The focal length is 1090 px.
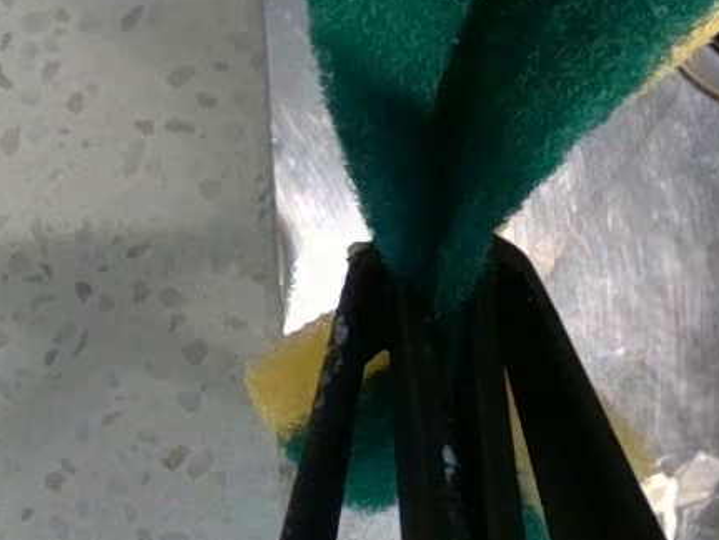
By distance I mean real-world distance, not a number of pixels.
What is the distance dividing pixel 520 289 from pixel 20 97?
0.080 metres

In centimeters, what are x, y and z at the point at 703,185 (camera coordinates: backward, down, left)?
(-43.9, -3.3, -13.8)

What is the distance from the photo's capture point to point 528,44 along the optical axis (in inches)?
3.92

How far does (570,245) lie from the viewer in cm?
43.2

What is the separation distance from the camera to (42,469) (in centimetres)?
15.7

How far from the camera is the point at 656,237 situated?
435mm

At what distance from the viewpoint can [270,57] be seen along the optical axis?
0.555 feet

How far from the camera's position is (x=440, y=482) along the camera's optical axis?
93 mm

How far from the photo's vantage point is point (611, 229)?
0.435 meters

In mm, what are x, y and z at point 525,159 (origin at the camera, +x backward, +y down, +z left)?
(-100, -10, -15)

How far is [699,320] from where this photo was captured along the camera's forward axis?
17.06 inches

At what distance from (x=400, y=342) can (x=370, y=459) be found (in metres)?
0.014

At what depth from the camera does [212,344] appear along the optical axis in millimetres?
164

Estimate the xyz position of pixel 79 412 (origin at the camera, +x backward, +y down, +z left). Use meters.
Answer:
(-0.158, 0.021, 0.042)

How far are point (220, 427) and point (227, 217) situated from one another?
1.26 inches
